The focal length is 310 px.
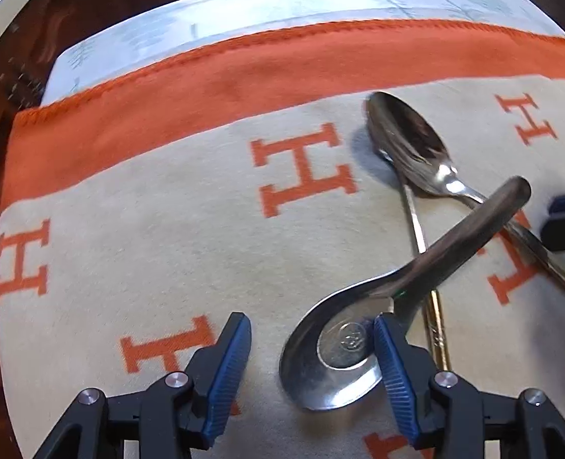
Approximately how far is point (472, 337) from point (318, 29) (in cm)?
20.4

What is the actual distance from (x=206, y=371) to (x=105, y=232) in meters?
0.088

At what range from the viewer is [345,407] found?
10.2cm

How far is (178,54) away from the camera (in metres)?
0.177

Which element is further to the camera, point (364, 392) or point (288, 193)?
point (288, 193)

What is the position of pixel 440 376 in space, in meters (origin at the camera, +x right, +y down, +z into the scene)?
(0.043, 0.042, 0.072)

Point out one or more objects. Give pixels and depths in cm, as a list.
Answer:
- short steel soup spoon (338, 353): 10.6 cm
- large spoon (412, 144): 13.2 cm
- thin gold-handled utensil (435, 317): 11.2 cm

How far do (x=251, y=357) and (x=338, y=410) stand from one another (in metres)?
0.039

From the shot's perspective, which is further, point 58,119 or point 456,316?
point 58,119

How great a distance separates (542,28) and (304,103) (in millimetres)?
357

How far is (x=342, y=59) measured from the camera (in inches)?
6.59

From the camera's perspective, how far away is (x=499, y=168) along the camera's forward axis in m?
0.136

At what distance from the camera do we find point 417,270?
11.4cm

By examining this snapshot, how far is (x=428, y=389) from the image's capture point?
0.071 metres

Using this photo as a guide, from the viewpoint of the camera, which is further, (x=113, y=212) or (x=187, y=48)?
(x=187, y=48)

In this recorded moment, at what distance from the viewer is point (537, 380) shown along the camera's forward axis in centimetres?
9.5

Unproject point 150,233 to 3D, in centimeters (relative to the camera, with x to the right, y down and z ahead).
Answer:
(-5.9, 0.2, 13.1)

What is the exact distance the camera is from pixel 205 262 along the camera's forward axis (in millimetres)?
125
